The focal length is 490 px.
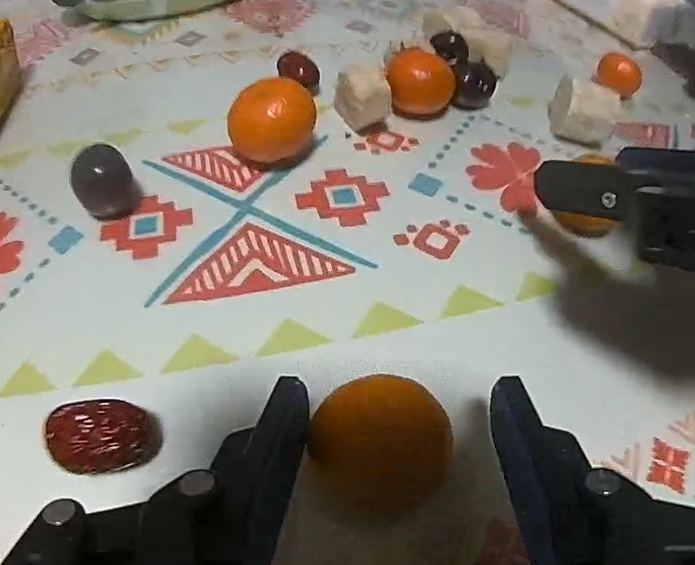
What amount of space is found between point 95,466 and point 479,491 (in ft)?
0.345

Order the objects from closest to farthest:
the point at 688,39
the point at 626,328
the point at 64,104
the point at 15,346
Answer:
the point at 15,346, the point at 626,328, the point at 64,104, the point at 688,39

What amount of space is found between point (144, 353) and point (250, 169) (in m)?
0.090

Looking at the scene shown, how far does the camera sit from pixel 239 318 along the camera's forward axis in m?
0.153

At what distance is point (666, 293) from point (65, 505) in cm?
21.8

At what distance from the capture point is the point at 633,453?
132 millimetres

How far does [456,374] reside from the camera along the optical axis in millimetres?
147

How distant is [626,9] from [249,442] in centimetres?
44.7

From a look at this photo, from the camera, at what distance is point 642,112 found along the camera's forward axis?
271 millimetres

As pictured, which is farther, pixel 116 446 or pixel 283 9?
pixel 283 9

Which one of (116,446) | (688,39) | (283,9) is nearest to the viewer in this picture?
(116,446)

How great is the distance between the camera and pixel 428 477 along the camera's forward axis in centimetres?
10.8

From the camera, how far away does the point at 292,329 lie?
15.2 centimetres

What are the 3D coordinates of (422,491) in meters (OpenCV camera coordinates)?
(0.017, 0.051, 0.109)

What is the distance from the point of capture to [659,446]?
0.436 ft

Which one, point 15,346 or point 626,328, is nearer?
point 15,346

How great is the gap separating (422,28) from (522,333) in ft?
0.705

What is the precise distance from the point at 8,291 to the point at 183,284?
7.2cm

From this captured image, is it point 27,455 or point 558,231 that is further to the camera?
point 558,231

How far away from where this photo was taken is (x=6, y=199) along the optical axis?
175 millimetres

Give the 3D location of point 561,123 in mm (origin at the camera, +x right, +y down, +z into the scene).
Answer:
(110, -83, 224)

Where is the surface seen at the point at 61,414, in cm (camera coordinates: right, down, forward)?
(-7.8, 3.6, 11.1)

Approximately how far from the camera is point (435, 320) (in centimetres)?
15.9
